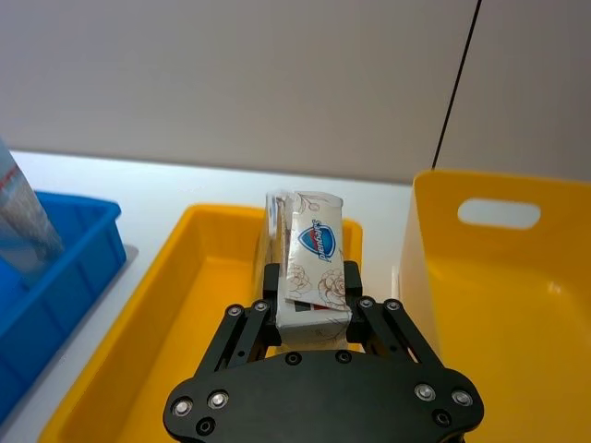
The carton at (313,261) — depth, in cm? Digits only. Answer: 14.7
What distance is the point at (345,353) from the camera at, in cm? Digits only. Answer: 11.7
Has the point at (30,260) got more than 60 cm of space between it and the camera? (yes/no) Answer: No
